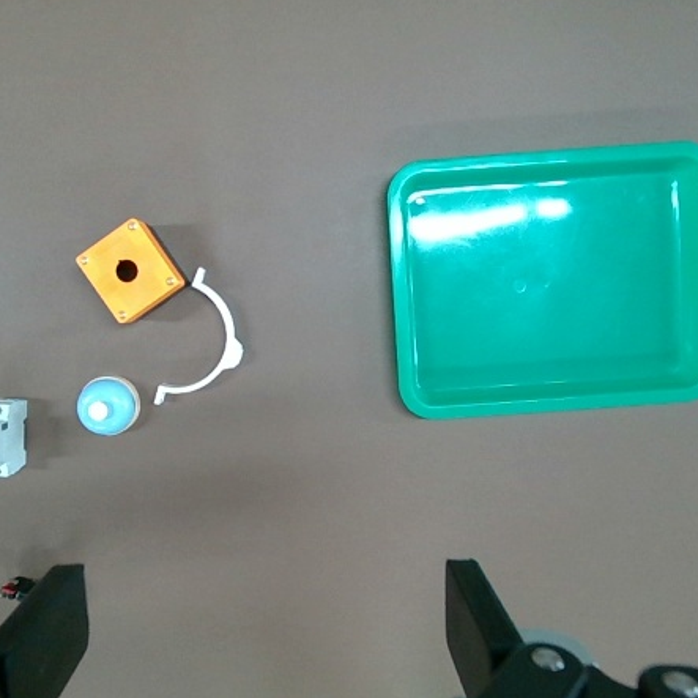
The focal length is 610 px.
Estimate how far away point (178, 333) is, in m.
0.657
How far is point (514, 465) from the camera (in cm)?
66.3
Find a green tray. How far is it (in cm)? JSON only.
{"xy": [555, 278], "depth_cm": 64.4}
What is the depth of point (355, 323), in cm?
65.3
